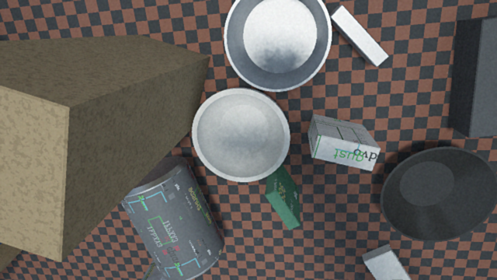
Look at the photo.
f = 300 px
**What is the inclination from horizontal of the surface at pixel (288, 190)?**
90°

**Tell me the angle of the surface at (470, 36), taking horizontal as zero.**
90°

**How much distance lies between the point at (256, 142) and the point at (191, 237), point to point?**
11.3 cm

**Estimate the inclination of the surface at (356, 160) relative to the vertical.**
90°

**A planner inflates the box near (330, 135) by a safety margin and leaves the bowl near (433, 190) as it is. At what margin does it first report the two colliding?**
3.2 cm

